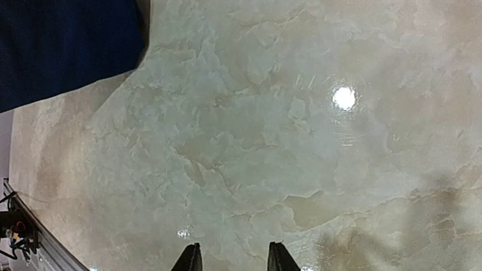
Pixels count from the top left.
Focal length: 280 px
Estimate how much forward motion is left before the fingertips come level with the navy cloth at (x=53, y=12). (Unit: millimetres)
~218 mm
lateral delta fingertips to the navy cloth at (x=53, y=12)
(Unit: millimetres)
left: 198 mm
